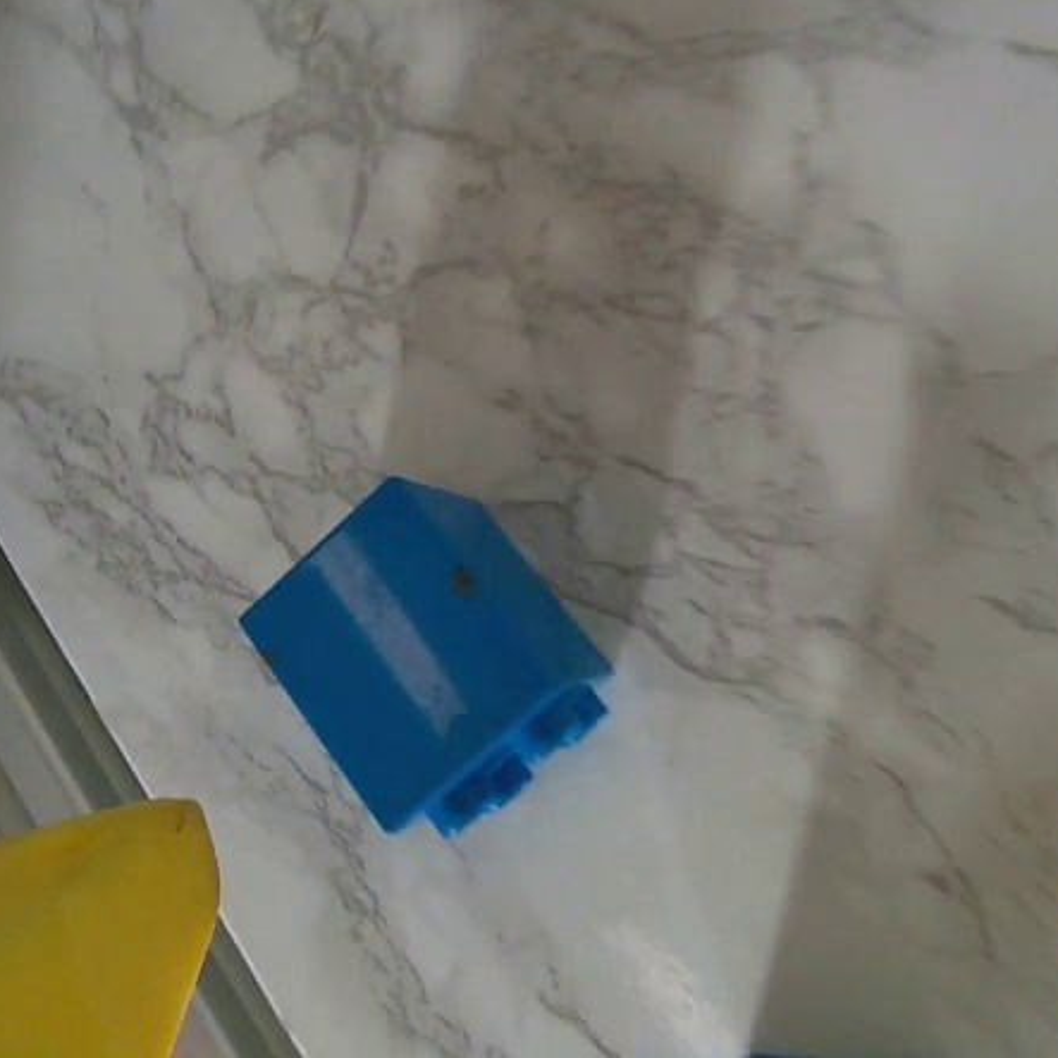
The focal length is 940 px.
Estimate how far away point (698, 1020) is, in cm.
14.3
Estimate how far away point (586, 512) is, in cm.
15.7
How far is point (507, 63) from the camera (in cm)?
17.1
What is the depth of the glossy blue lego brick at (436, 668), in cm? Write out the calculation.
Actual span: about 4.5 cm
Endpoints: (330, 533), (526, 783)
Span in pixels = sqrt((526 - 330)^2 + (783 - 533)^2) = 318 px
Depth = focal length * actual span / span in pixels = 940 * 4.5 / 318 = 13.3 cm
